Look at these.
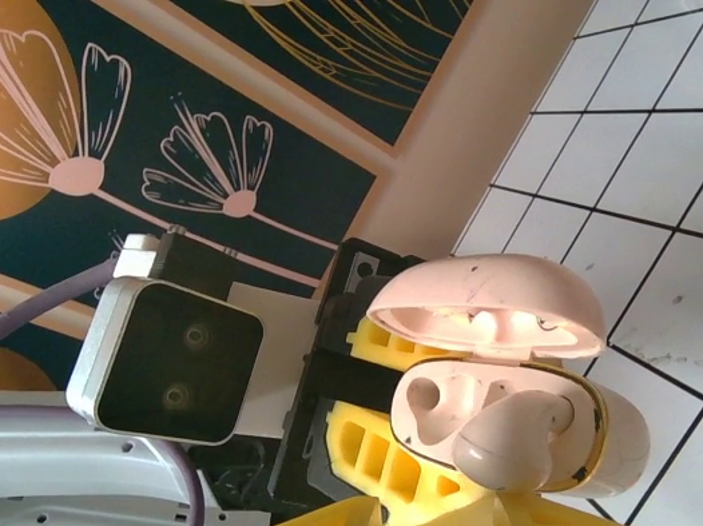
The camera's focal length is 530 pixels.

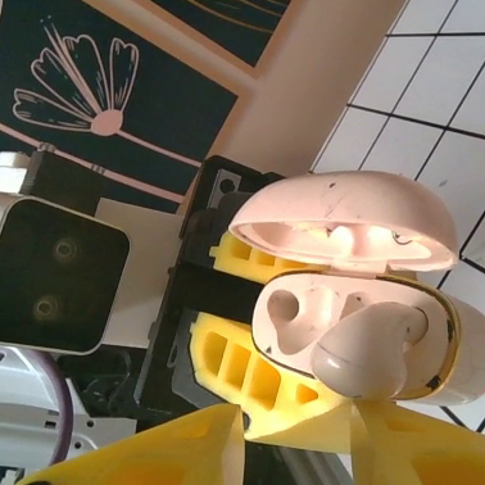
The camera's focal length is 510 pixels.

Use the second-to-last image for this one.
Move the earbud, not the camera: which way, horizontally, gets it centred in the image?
left
